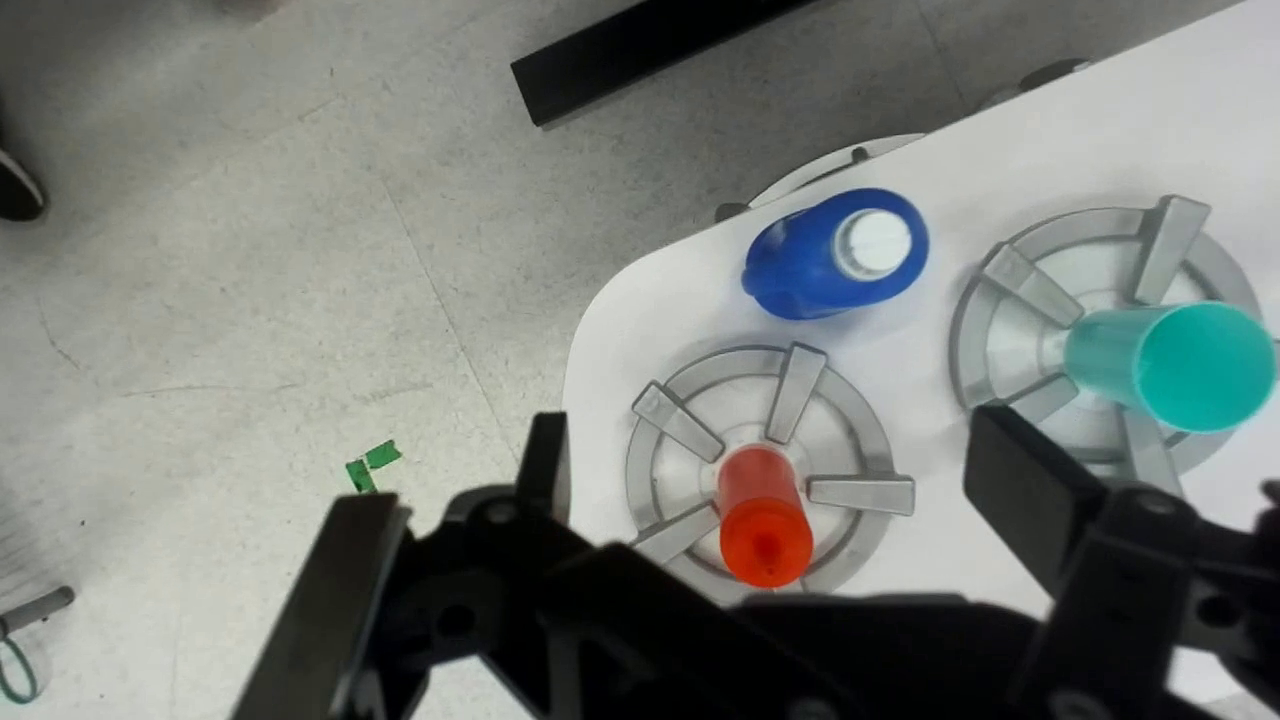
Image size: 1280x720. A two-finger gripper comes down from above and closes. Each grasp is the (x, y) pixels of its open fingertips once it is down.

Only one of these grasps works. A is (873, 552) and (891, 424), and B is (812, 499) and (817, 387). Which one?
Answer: A

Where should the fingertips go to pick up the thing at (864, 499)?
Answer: [[876, 428], [876, 550]]

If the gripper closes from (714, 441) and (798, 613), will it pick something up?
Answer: Yes

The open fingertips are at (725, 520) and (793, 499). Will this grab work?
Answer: No

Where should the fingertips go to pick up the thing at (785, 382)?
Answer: [[675, 523], [835, 469]]

